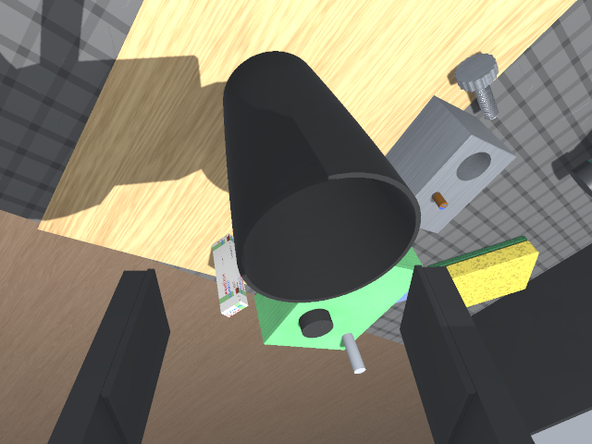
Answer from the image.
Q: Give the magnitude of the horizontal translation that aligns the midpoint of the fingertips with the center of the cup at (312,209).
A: 6.2 centimeters
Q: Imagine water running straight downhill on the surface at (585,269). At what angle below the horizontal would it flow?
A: 90 degrees
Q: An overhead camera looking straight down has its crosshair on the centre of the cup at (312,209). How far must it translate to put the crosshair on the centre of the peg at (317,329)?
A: 18.4 centimeters
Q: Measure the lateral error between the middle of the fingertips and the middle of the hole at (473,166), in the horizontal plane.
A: 18.0 centimeters
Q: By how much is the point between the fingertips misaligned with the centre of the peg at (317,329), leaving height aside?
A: 24.2 centimeters
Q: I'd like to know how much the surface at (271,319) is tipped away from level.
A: 90 degrees
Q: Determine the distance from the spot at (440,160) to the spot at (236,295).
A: 16.5 centimeters
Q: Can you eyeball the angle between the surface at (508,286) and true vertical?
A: 90 degrees
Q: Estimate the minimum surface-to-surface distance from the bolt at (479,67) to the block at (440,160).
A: 0.4 centimeters
